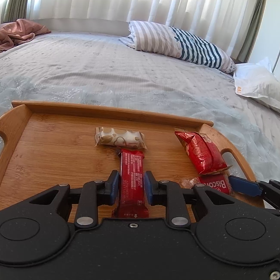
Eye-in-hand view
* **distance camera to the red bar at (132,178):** 16 cm
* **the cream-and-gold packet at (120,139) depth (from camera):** 20 cm
